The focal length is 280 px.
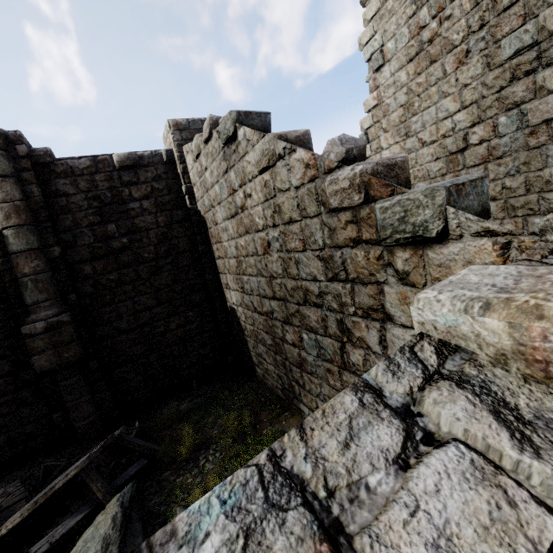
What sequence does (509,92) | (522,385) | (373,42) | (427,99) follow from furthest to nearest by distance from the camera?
(373,42)
(427,99)
(509,92)
(522,385)

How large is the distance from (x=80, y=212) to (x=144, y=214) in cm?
166

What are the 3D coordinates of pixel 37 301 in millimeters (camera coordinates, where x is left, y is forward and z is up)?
(6072, 7027, -648)

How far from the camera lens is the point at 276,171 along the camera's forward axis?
14.5 ft

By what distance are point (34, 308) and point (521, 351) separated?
9.30 meters

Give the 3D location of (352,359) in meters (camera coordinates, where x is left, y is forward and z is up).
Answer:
(-1.11, 4.05, -1.21)

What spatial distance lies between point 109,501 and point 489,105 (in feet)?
33.8

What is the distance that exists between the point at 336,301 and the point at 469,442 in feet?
10.3

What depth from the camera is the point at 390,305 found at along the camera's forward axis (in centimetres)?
316

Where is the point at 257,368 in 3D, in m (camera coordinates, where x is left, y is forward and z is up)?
(0.58, 8.29, -2.76)

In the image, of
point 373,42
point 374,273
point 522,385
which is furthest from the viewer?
point 373,42

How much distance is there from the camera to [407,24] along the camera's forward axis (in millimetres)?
6707

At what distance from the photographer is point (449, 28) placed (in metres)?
5.89

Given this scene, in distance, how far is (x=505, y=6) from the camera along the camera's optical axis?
494 centimetres

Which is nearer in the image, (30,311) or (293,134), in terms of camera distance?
(293,134)

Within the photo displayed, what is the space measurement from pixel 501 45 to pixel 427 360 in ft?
23.2

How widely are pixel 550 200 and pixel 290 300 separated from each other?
5.18m

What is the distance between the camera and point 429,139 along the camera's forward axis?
6992mm

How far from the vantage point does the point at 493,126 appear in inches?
222

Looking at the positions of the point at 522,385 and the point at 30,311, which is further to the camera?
the point at 30,311

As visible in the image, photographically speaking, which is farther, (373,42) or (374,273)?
(373,42)

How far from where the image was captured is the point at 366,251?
325 centimetres

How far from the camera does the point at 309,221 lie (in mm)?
4031
